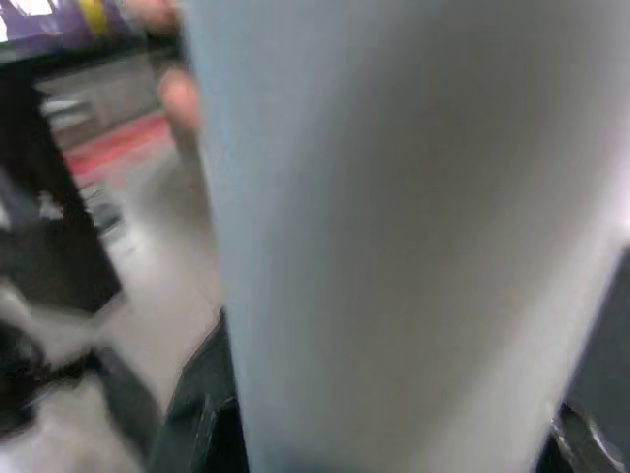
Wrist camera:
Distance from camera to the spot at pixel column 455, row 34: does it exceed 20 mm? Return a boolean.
True
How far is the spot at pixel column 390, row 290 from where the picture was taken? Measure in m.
0.05 m.
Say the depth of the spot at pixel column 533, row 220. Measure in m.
0.04 m.
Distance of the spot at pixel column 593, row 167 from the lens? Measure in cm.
4 cm.
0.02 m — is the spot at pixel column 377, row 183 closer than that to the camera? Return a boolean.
False
